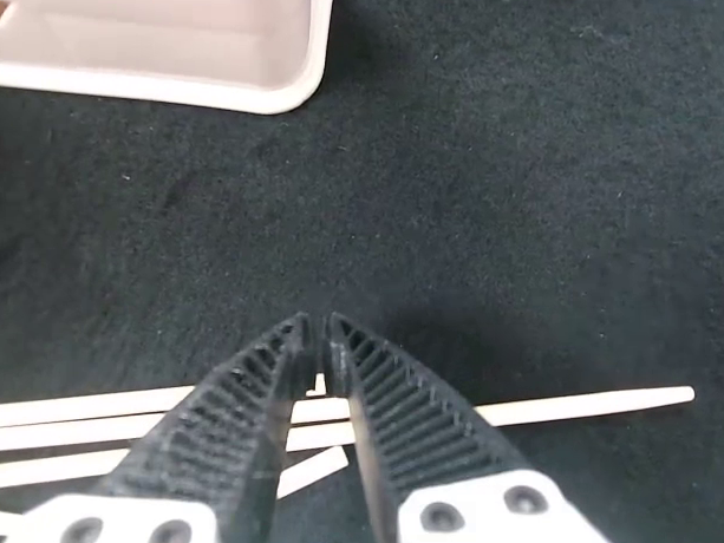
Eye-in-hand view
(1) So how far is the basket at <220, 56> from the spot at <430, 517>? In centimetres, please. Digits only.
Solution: 12.8
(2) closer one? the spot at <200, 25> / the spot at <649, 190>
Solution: spot at <200, 25>
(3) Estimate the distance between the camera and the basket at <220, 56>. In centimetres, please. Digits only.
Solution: 14.8
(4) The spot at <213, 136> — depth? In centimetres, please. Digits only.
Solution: 17.0
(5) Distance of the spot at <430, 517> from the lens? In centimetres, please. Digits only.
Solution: 7.7
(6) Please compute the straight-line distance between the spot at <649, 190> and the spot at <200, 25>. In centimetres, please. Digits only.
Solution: 14.1
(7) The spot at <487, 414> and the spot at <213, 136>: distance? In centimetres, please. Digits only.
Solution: 11.9
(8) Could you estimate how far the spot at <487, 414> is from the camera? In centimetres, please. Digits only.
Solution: 15.3
